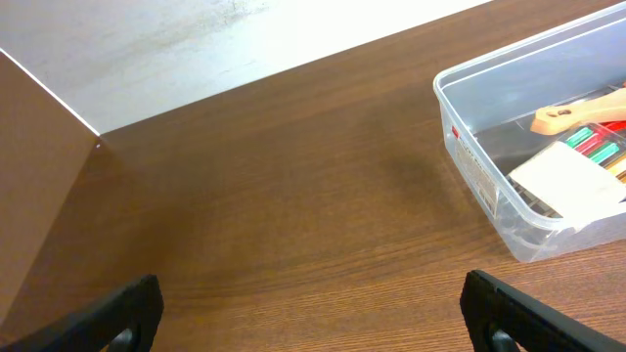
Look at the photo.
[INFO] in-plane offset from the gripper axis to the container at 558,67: right 256 mm and up 30 mm
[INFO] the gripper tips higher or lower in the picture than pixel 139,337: higher
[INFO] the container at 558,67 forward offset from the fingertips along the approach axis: 276 mm
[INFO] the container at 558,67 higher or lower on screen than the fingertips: higher
